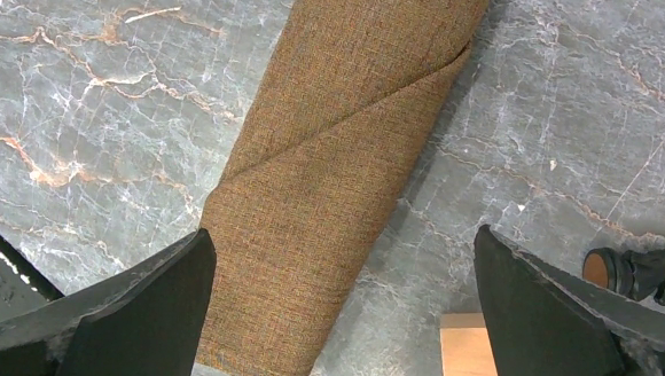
How far from the camera would you say the spot at pixel (x=351, y=222) is? Give it in cm. Just the number.
21.8

depth from camera for the wooden block at (x=467, y=350)
Give it in cm. Just the number.
21.0

What's the camera's distance to the long narrow brown case at (x=358, y=115)? Give it in cm. Just the number.
21.0

what depth is the spot at pixel (x=554, y=134) at
Give it in cm. Just the number.
22.4

Taking depth into account, what's the distance between the wooden block at (x=467, y=350) and the spot at pixel (x=498, y=162)? Give it in cm. Just the number.
8.6

Measure how far the long narrow brown case at (x=358, y=115) and the spot at pixel (x=351, y=222) are from each other. Give it in cm. Just the number.
4.7

Can you estimate how far the spot at pixel (x=374, y=100) is from the spot at pixel (x=414, y=71)? Give it in cm. Just the number.
2.1

